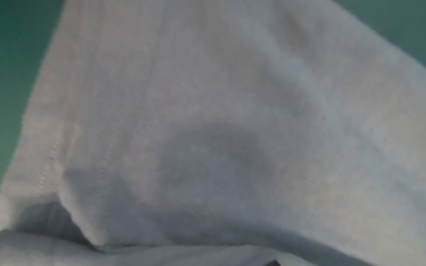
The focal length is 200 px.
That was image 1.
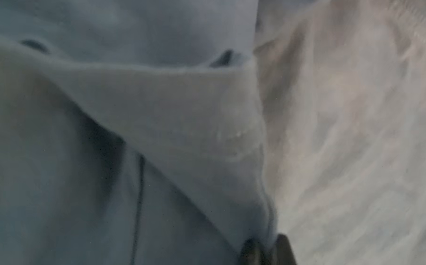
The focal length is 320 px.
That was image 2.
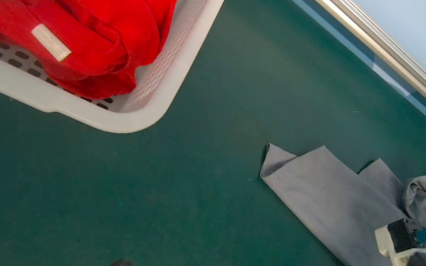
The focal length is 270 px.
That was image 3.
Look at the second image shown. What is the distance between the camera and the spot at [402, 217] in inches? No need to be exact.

7

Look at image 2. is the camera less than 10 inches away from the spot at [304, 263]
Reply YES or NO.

YES

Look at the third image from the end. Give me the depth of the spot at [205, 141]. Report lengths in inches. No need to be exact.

4

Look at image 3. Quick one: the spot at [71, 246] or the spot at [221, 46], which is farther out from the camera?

spot at [221, 46]

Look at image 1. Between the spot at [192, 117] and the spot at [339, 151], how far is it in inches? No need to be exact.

3

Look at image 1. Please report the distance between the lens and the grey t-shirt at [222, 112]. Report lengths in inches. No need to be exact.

4

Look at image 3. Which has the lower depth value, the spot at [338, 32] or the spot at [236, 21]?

spot at [236, 21]

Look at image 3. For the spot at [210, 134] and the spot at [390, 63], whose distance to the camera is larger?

spot at [390, 63]

